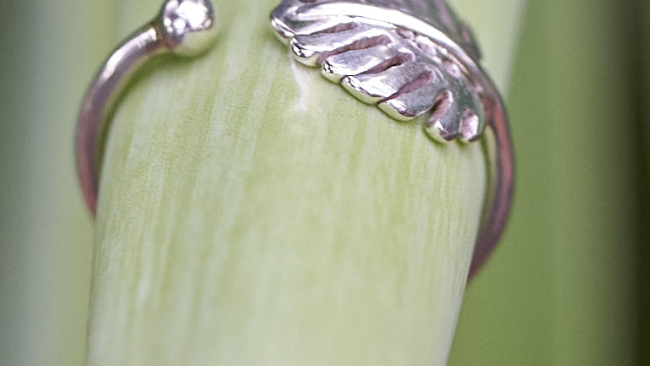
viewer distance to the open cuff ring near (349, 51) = 0.076m.
